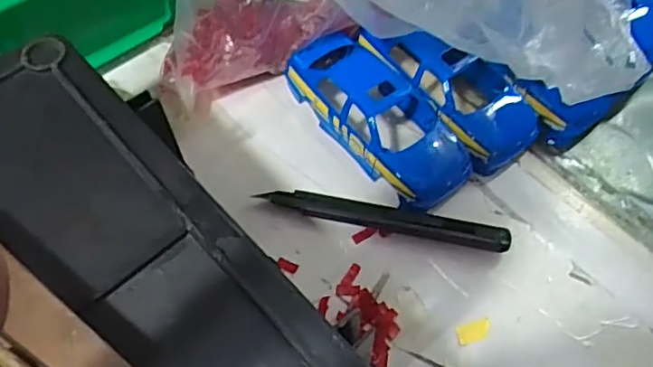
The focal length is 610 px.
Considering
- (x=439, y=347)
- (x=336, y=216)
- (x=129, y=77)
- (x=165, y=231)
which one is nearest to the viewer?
(x=165, y=231)

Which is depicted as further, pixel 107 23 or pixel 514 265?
pixel 107 23

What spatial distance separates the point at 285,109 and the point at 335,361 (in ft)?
0.695

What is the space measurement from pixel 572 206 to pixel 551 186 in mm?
17

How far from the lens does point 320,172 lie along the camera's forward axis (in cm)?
36.9

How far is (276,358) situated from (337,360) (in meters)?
0.022

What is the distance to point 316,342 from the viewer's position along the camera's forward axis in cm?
22.5

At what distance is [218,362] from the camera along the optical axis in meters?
0.222

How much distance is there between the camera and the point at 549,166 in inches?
14.90

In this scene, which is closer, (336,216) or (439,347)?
(439,347)

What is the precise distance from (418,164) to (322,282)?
0.090m

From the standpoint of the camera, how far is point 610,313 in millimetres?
328

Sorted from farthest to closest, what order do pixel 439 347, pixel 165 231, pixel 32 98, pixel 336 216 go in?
pixel 336 216 → pixel 439 347 → pixel 32 98 → pixel 165 231

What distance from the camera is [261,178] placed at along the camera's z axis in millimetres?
362

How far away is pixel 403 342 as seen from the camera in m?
0.316

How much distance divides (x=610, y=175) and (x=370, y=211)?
154mm

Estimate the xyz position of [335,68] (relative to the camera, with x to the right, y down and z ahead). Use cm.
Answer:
(0.6, -7.0, 37.0)

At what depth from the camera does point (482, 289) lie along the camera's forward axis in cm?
33.1

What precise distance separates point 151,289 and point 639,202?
0.292 metres

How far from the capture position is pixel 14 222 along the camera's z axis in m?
0.252

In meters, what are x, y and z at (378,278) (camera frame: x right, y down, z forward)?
(0.029, 0.052, 0.334)

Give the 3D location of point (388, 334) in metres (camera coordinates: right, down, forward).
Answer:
(0.032, 0.079, 0.317)

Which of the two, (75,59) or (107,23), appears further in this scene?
(107,23)
